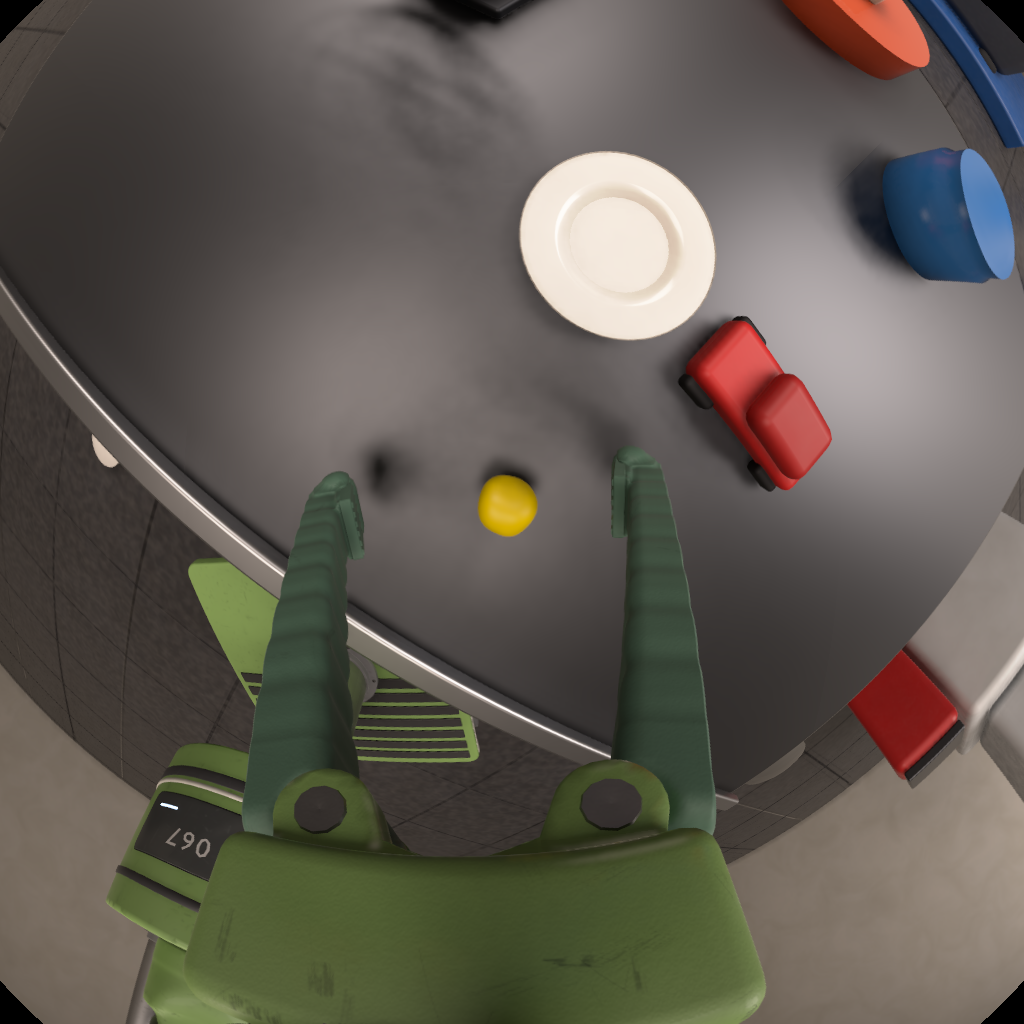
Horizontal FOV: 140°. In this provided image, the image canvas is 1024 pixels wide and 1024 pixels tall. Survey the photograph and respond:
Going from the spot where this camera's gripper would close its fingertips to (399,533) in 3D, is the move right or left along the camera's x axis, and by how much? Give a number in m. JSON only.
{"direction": "left", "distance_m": 0.061}

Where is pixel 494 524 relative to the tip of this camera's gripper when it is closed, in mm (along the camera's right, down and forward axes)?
(5, 19, 7)

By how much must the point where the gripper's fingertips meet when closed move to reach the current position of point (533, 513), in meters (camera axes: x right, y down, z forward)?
(0.028, 0.013, 0.010)

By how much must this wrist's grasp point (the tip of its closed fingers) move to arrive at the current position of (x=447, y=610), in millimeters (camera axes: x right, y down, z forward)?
(-32, 85, 70)

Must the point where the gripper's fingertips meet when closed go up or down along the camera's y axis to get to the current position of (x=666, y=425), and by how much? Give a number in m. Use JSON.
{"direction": "up", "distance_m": 0.044}

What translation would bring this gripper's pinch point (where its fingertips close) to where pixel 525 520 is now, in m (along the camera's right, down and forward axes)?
(0.023, 0.017, 0.008)

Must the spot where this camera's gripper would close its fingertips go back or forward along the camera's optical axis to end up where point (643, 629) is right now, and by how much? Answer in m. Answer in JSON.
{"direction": "back", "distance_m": 0.140}

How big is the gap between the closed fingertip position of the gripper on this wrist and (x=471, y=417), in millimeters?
48

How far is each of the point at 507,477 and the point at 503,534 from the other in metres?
0.034

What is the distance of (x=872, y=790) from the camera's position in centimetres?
224.5

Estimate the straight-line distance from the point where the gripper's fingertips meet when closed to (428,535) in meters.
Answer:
0.067

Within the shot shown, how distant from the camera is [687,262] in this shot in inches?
7.97

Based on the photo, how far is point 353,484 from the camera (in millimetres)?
217

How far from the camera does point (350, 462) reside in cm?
25.5

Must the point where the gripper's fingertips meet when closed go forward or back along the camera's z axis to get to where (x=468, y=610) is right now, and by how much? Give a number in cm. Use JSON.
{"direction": "forward", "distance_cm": 7.0}

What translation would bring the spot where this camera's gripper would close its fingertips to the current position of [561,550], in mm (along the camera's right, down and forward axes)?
(50, 38, 54)

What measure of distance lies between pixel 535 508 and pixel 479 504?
0.033m

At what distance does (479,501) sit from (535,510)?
1.30 inches

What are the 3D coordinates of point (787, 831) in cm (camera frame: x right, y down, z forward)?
(276.7, 320.9, 267.4)

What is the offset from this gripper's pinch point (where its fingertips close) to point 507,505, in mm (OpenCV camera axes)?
(13, 8, 4)
